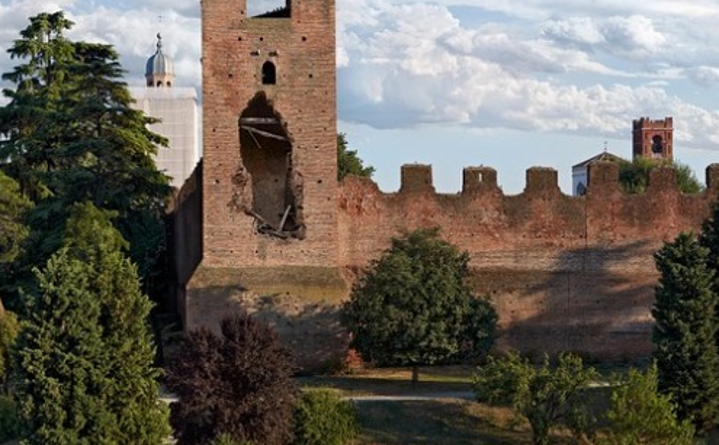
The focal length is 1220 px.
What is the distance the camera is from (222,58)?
34.5 metres

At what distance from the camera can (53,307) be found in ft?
69.3

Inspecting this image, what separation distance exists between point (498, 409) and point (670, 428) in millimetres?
4853

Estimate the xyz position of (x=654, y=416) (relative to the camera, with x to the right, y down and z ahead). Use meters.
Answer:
(6.60, 4.35, 27.42)

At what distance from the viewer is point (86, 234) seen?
3497cm

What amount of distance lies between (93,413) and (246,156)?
668 inches

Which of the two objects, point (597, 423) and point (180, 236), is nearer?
point (597, 423)

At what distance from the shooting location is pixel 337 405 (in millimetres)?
29138

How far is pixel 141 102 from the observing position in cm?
6987

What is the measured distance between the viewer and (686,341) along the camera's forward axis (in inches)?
1172

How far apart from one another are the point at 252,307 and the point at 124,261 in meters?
11.6

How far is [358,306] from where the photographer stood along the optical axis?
33010mm

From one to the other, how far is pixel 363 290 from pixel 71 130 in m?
13.4

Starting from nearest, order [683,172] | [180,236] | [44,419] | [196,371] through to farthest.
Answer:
[44,419] < [196,371] < [180,236] < [683,172]

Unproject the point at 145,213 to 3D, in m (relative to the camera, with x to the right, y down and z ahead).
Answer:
(-7.09, -0.32, 40.12)

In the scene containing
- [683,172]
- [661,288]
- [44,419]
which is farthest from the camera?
[683,172]

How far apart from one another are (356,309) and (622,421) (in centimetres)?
839

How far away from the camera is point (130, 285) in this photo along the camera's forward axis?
2181 cm

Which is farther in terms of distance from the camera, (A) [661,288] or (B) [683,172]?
(B) [683,172]

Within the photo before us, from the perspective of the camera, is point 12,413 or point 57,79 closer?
point 12,413

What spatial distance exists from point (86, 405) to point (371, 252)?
16791 mm

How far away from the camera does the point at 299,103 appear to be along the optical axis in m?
35.0

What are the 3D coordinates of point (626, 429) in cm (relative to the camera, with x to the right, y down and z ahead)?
(600, 466, 2748)
